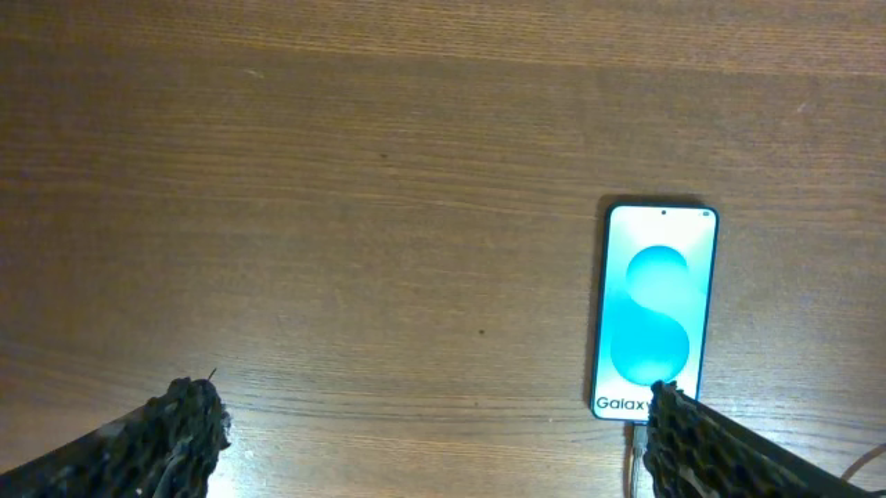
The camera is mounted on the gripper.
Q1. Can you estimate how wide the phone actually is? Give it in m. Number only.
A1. 0.076

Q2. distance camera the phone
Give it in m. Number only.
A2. 0.314

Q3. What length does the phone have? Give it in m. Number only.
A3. 0.158

